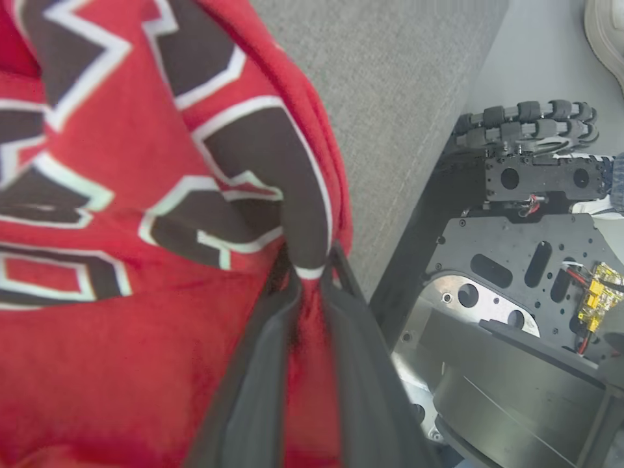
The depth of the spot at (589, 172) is 15.0 inches.
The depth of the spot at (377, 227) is 5.4 inches.
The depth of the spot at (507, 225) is 15.7 inches.
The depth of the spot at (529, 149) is 14.3 inches.
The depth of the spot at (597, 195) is 15.1 inches.
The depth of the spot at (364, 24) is 4.7 inches.
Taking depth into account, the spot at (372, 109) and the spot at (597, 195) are 17.0 inches apart.
